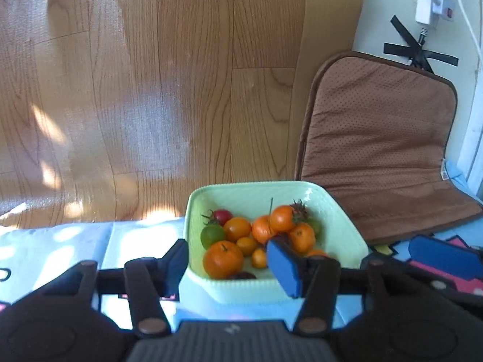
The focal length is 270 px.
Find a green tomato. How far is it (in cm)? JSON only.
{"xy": [212, 233], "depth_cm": 29.0}
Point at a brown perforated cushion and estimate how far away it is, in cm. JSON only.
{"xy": [377, 123], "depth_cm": 38.5}
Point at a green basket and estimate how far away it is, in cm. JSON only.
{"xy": [246, 200], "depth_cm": 35.5}
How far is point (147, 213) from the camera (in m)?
0.38
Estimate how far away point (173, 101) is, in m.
0.33
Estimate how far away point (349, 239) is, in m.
0.26
